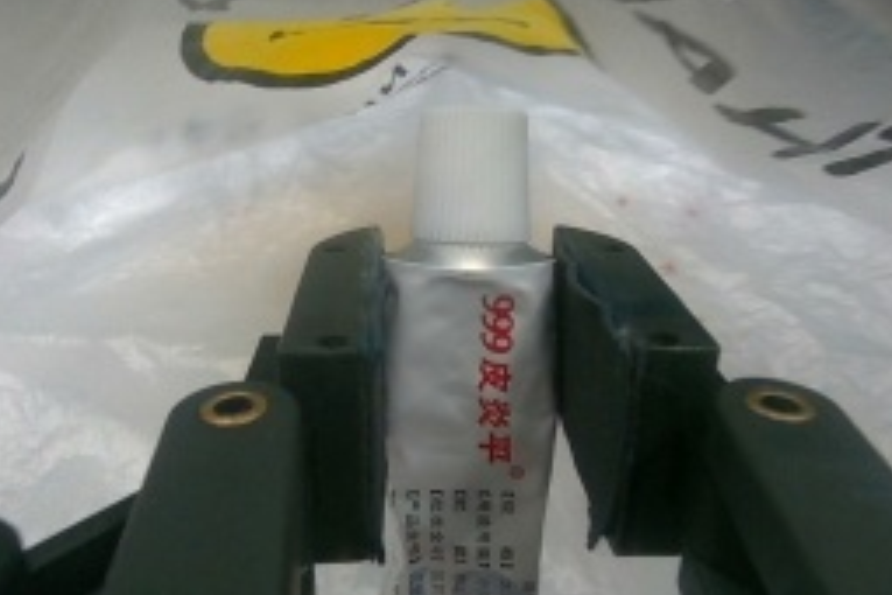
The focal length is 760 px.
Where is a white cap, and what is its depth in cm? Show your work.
Position in the image: (470, 141)
Edge pixels: (472, 110), (472, 243)
Apparent span = 243 - 110 = 133 px
True span ≈ 1.9 cm
Depth = focal length × true span / apparent span = 760 × 1.9 / 133 = 10.9 cm
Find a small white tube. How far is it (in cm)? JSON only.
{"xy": [470, 344], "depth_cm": 10.0}
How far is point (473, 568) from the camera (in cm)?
10.2
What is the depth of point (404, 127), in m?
0.30
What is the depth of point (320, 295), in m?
0.09
